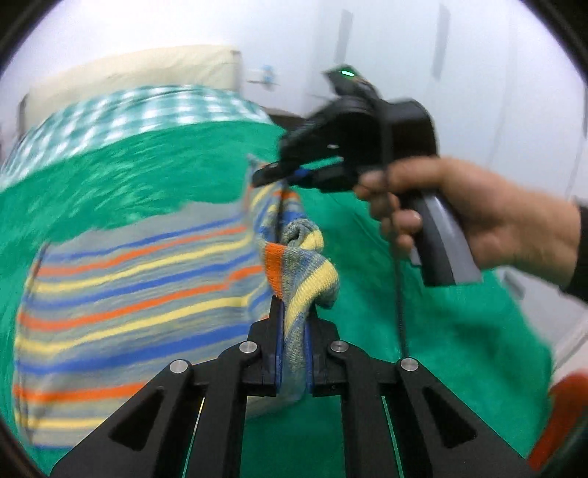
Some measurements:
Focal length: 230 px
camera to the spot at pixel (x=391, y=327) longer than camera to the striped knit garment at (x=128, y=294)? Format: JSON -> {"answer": true}
